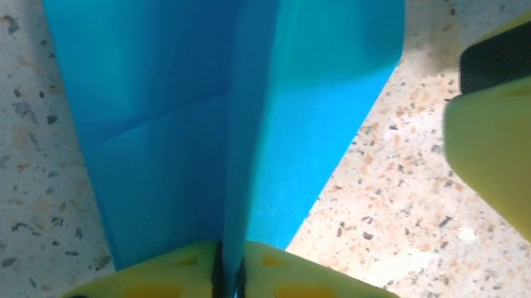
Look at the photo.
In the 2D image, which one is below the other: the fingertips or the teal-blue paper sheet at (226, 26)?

the fingertips

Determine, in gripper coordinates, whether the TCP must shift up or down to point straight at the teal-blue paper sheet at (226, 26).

up

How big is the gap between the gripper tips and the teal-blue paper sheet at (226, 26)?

58 mm

